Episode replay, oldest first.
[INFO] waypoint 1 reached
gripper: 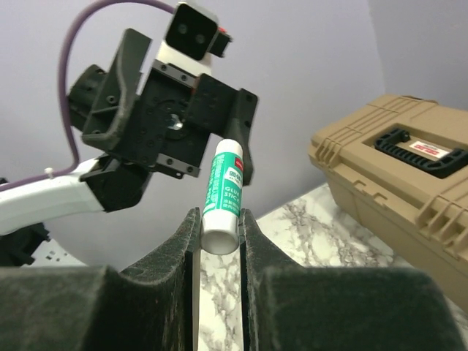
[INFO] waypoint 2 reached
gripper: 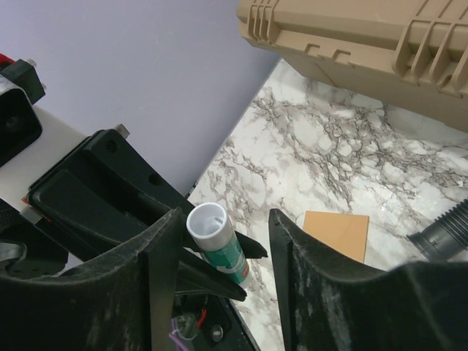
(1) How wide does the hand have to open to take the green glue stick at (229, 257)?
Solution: 2.0 centimetres.
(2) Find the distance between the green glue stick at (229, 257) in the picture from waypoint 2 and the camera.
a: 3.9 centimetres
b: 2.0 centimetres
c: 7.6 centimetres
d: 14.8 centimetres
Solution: d
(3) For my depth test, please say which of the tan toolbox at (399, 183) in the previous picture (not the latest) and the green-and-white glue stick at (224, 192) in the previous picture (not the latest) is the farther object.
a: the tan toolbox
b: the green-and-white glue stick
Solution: a
